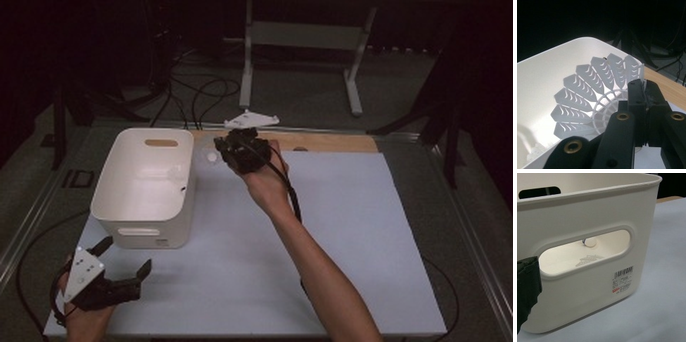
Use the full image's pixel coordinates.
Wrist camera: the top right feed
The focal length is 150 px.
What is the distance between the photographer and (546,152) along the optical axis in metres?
0.170

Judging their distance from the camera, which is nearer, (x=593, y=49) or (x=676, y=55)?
(x=593, y=49)

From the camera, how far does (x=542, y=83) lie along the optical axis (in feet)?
1.132

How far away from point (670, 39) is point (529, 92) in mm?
1367

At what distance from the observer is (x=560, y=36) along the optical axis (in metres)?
1.234

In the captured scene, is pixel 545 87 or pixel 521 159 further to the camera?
pixel 545 87

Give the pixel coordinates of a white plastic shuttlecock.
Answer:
(593, 95)

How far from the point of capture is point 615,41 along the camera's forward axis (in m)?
1.512

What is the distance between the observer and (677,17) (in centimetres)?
119.5

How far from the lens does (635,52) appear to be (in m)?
1.596

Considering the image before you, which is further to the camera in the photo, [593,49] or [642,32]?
[642,32]

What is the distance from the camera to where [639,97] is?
8.7 centimetres

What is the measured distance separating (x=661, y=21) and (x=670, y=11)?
12.1 centimetres

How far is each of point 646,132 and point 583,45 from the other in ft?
0.997

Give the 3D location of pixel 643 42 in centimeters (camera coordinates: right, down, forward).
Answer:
(42.7, -42.0, 148.2)

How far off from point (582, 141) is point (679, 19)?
4.682ft

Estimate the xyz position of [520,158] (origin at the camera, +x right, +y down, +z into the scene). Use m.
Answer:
(-0.148, 0.139, 0.310)

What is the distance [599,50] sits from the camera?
0.348m
